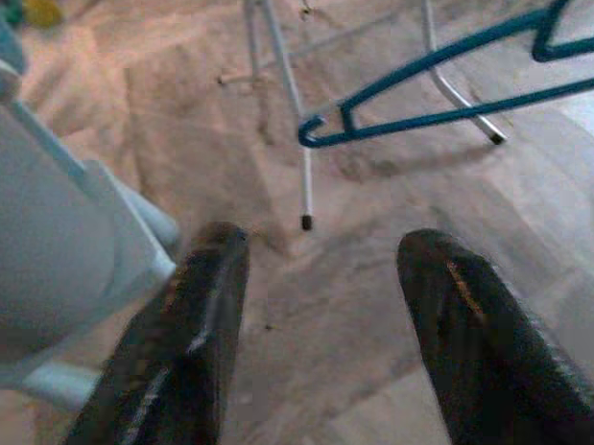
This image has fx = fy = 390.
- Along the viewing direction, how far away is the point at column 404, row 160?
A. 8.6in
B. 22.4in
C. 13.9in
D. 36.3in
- D. 36.3in
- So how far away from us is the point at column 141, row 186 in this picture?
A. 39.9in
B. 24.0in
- A. 39.9in
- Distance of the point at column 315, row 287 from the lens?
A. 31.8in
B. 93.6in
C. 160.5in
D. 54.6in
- A. 31.8in
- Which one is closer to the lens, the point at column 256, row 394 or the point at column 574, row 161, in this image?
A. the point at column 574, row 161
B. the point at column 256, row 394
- B. the point at column 256, row 394
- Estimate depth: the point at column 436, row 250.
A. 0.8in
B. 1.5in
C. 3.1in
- C. 3.1in
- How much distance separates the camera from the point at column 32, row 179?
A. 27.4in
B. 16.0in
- B. 16.0in
